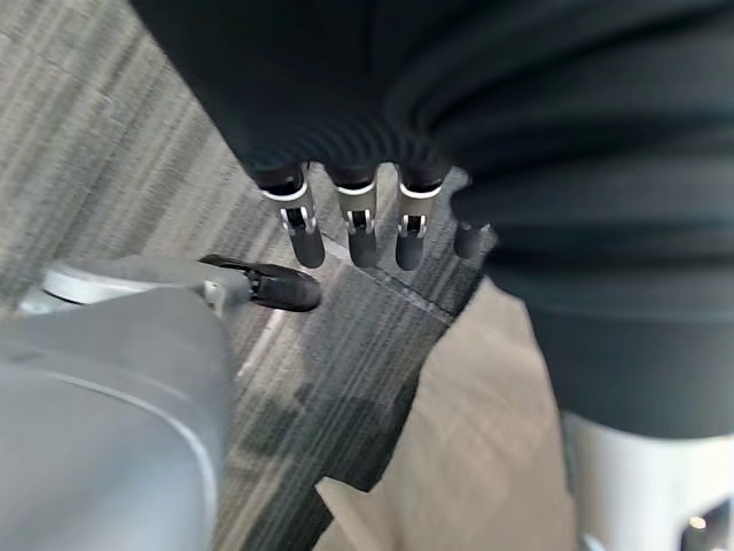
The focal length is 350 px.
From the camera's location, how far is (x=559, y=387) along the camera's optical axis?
0.080 meters

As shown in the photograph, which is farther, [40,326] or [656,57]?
[40,326]

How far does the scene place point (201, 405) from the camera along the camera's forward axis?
6.99 inches

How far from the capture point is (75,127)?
20.51 inches

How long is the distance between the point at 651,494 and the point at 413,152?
91 mm

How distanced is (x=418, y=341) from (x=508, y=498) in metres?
0.386

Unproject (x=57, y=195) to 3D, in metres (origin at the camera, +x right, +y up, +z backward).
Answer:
(-0.475, 0.136, -0.517)

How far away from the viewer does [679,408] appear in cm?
6.2

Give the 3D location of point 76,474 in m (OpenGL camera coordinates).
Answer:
(-0.101, -0.063, -0.117)

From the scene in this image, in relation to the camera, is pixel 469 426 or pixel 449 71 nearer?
pixel 449 71

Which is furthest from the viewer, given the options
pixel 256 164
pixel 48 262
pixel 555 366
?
pixel 48 262

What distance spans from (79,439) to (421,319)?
585 mm

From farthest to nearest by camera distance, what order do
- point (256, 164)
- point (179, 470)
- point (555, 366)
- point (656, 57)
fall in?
point (179, 470) → point (256, 164) → point (555, 366) → point (656, 57)

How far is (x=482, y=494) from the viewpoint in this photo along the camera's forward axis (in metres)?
0.329

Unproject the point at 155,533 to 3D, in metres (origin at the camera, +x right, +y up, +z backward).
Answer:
(-0.081, -0.090, -0.127)

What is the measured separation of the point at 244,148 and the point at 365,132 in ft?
0.114

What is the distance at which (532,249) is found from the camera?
0.068 metres

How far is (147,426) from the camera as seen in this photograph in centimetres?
14.8

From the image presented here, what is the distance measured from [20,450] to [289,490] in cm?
62.5

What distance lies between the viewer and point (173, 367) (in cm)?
18.6

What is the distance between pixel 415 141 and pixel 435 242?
0.599 m

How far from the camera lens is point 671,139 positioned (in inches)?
1.86
